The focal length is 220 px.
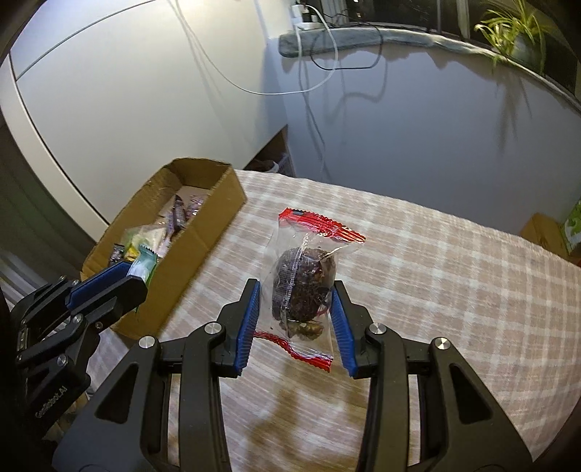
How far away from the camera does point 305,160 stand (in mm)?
841

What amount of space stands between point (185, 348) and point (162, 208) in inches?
14.09

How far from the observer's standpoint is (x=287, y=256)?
0.372 ft

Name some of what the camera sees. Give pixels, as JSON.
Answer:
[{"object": "brown box", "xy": [545, 228]}]

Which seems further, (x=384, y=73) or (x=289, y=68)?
(x=289, y=68)

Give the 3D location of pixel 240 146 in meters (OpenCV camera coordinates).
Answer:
(-0.142, -0.228, 0.574)

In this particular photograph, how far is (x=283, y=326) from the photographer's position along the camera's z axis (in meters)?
0.106

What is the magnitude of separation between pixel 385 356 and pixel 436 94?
0.627m

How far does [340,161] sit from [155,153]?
0.604m

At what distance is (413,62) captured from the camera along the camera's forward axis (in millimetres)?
380

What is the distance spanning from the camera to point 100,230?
28.9 cm

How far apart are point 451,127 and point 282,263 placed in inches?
24.93

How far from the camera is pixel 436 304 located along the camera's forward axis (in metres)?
0.180

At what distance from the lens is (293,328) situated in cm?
10.6

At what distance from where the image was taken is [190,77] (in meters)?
0.361

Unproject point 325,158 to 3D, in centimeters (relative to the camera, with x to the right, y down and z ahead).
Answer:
(12.1, -26.1, 78.8)
